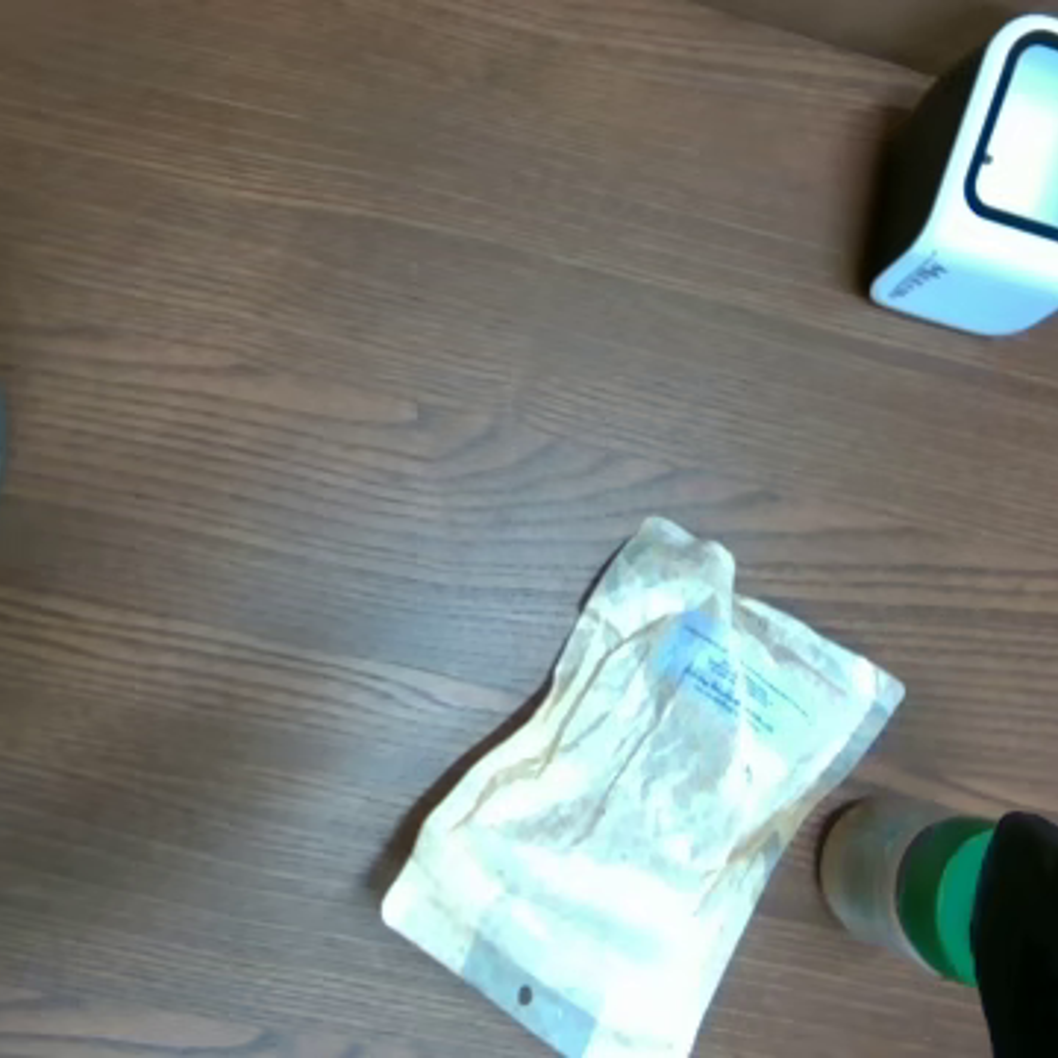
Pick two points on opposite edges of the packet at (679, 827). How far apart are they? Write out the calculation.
Real span ≈ 12.3 cm
Edge pixels: (530, 720), (762, 886)
Apparent span = √((762 - 530)² + (886 - 720)²) = 285 px
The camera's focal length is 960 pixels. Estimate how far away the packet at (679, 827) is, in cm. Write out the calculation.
Distance from the camera = focal length × real span / apparent span = 960 × 12.3 / 285 = 41.4 cm
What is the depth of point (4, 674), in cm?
41.3
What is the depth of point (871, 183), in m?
0.509
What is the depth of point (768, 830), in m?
0.419
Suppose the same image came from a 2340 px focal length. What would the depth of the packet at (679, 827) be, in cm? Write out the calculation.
Distance from the camera = focal length × real span / apparent span = 2340 × 12.3 / 285 = 101.0 cm
